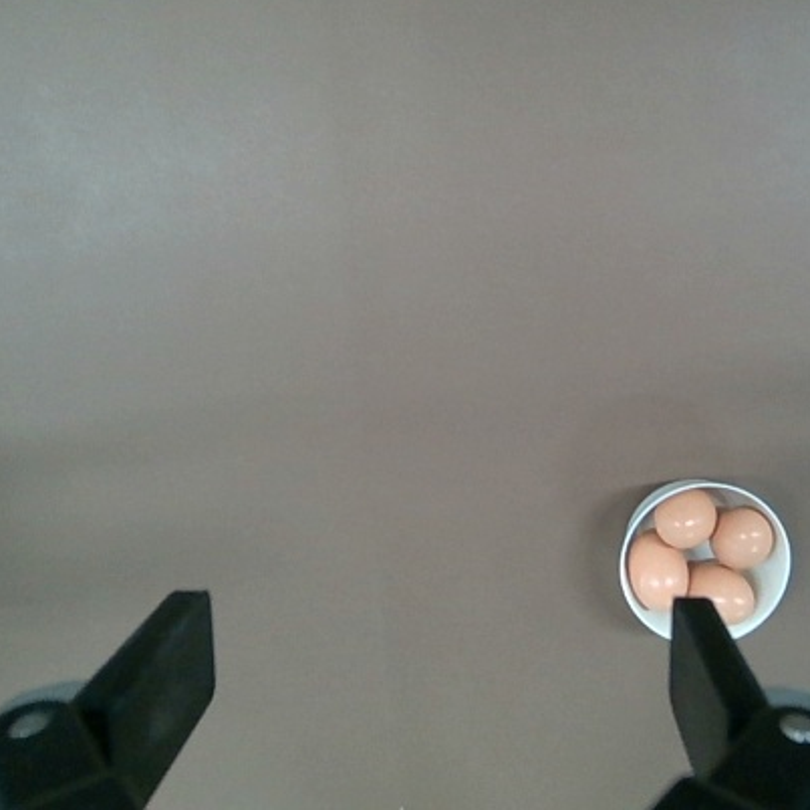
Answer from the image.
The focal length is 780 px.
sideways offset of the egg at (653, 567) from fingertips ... 0.121 m right
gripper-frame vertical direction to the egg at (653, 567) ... down
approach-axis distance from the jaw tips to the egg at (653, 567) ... 0.362 m
